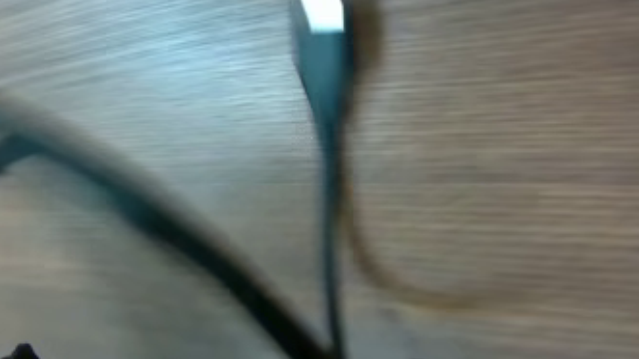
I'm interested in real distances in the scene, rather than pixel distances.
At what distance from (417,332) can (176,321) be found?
108 millimetres

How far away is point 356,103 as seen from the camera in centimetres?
21.9

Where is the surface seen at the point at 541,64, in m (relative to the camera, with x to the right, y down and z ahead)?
(0.063, -0.034, 0.192)

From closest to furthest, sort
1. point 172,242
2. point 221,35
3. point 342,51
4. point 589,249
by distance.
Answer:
point 589,249 < point 342,51 < point 221,35 < point 172,242

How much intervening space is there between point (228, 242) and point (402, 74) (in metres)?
0.096

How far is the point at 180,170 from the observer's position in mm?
258

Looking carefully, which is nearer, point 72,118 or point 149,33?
point 149,33

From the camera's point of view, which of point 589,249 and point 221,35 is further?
point 221,35

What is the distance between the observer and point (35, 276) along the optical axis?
31.1 cm

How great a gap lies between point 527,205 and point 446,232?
26mm

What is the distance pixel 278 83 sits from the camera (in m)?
0.231

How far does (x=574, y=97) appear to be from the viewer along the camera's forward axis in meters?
0.190

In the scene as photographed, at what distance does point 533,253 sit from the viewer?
0.201 metres

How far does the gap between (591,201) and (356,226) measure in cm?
7.3

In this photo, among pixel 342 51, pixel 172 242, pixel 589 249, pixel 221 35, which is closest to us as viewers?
pixel 589 249

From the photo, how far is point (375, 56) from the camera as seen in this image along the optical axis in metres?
0.213

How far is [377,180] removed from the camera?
22.0 cm

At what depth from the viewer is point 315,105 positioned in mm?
225

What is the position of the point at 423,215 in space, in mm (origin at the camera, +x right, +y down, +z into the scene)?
(33, 12, 214)

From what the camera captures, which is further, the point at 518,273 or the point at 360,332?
the point at 360,332

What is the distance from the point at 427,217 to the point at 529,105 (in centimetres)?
4.7

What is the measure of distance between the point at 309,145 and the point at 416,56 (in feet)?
0.161

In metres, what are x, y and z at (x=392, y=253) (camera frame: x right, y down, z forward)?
(0.024, 0.025, 0.221)
